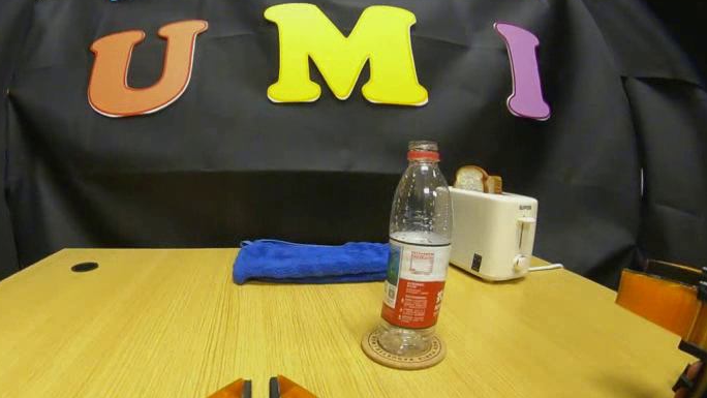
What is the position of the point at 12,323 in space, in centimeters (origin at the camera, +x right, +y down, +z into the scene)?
(-40.2, 15.6, 20.7)

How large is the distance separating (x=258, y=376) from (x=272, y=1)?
33.86 inches

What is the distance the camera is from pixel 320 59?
67.8cm

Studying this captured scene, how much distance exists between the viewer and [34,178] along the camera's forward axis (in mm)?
549

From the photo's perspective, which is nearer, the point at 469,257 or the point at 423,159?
the point at 423,159

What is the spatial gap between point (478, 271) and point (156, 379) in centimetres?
49.8

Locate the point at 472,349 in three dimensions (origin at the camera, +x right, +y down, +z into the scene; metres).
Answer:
(0.138, 0.170, 0.303)

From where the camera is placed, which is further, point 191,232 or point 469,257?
point 191,232

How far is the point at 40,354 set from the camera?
0.579 ft

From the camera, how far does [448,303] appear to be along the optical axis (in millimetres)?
428

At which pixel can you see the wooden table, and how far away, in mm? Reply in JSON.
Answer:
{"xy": [122, 335], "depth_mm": 256}

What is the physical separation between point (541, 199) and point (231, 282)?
71.6 cm

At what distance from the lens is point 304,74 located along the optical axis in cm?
67.4

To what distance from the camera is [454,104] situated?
710 mm

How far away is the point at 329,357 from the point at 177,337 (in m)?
0.162

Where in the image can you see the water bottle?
(417, 252)

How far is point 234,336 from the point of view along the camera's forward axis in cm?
29.9

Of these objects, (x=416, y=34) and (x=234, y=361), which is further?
(x=416, y=34)

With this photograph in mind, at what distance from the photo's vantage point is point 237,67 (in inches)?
25.89
